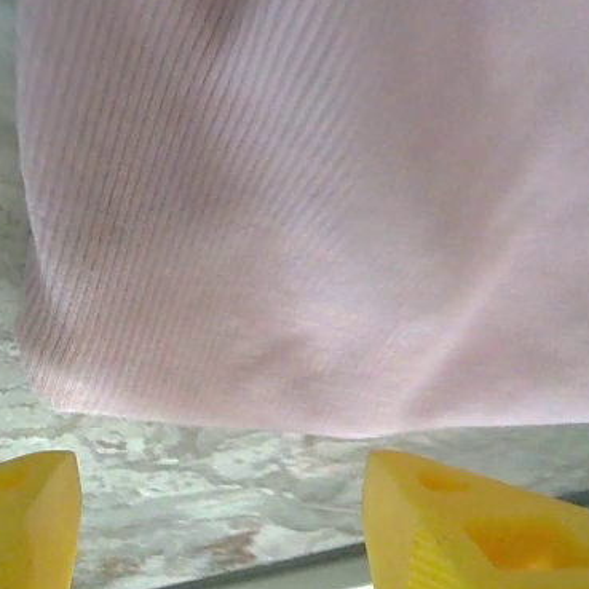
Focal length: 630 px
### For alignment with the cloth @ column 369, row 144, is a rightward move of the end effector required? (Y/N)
Y.

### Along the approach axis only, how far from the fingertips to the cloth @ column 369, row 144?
33 mm.

